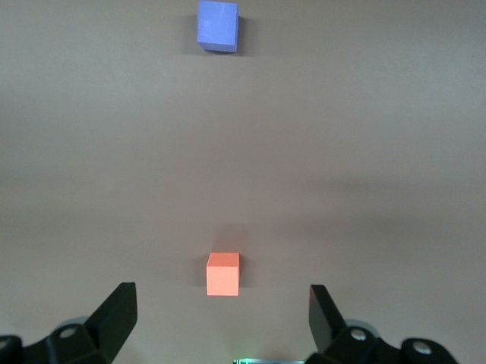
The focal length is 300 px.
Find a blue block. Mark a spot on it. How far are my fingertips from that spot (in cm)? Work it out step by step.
Where the fingertips would meet: at (225, 290), depth ≈ 16.4 cm
Blue block: at (216, 17), depth ≈ 45.2 cm
Forward = object depth − fingertip depth = 45.2 − 16.4 = 28.8 cm
Right of the fingertips ≈ -3.3 cm
Down from the fingertips ≈ -31.7 cm
Distance = √(forward² + right² + down²) = √(28.8² + (-3.3)² + (-31.7)²) = 43.0 cm
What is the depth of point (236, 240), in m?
0.606
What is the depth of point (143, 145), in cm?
56.1
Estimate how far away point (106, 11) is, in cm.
50.6
